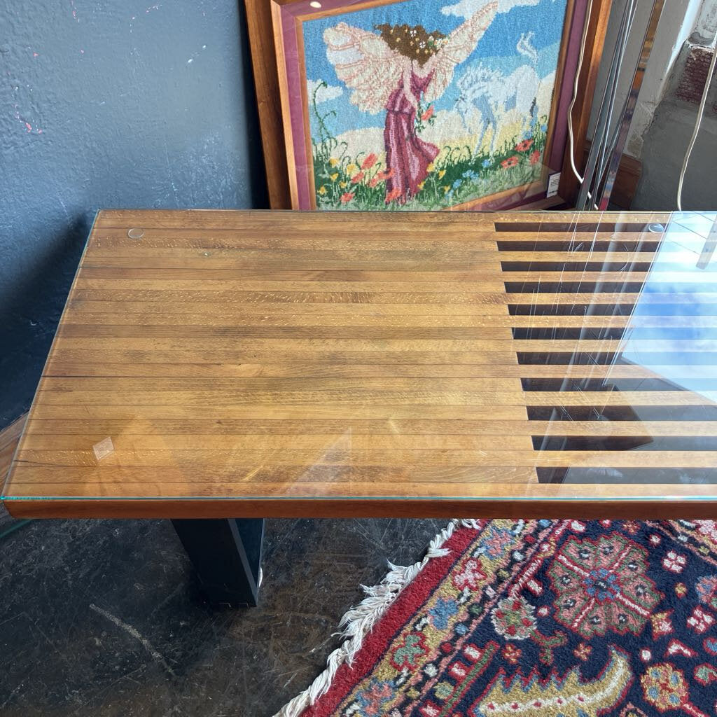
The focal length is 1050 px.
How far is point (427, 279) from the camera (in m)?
1.473
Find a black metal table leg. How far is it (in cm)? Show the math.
Pixel: (225, 557)
Edge pixels: (202, 518), (255, 606)
Apparent span = sqrt((255 - 202)^2 + (606 - 518)^2) = 103 px
True span ≈ 14.0 cm
Distance = focal length * true span / apparent span = 1050 * 14.0 / 103 = 142.7 cm
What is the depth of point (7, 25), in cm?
134.2
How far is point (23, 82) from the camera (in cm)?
138.3
